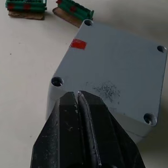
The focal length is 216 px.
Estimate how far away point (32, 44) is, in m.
0.242
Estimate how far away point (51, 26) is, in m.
0.262
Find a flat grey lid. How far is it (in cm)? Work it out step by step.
Position in the image: (116, 74)
Opposite edges: (67, 50), (162, 87)
Apparent span = sqrt((162 - 67)^2 + (87 - 50)^2) = 102 px
Physical span ≈ 7.3 cm
Distance = focal length * physical span / apparent span = 216 * 7.3 / 102 = 15.5 cm
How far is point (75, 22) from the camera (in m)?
0.268
